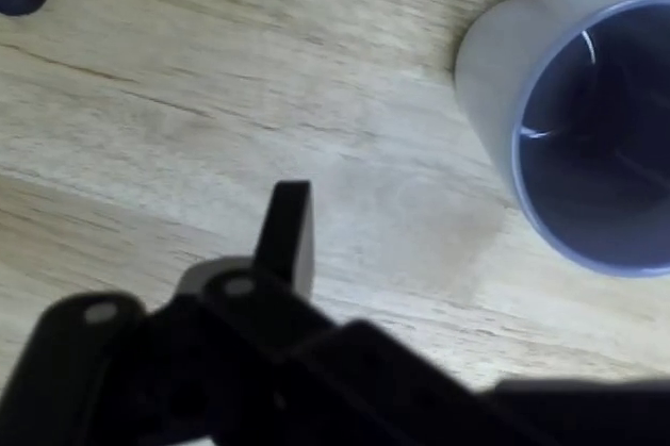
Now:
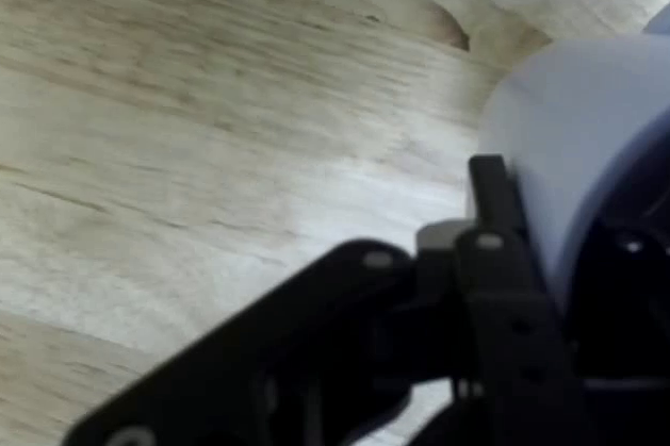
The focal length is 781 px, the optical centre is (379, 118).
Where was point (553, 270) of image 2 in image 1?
on the gripper
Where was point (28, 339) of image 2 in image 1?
[136, 231]
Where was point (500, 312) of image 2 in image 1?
on the gripper
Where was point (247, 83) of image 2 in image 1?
[335, 2]
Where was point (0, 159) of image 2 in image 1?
[113, 70]
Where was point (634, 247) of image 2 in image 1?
on the gripper
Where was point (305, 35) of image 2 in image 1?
out of view
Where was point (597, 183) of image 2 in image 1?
moved
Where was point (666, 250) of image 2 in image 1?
on the gripper
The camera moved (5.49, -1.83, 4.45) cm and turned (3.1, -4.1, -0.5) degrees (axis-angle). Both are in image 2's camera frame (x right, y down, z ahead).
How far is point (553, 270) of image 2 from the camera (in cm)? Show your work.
In image 1: it moves with the camera, so can't triangulate
Estimated depth ≈ 12.3 cm
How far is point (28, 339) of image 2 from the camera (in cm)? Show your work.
In image 1: (136, 231)
Lens distortion: small
Without the rotation = (136, 231) rotated by (-3.1, 4.1, 0.5) degrees = (193, 270)
Disparity in x = 193 - 28 = 165 px
Pixels from centre = 193 - 379 = -186 px
Depth = (focal length * move right - pixels from centre * move ahead) / disparity = (781 * 5.49 - (-186) * 4.45) / 165 = (4287.69 - (-827.7)) / 165 = 5115.39 / 165 = 31.0 cm
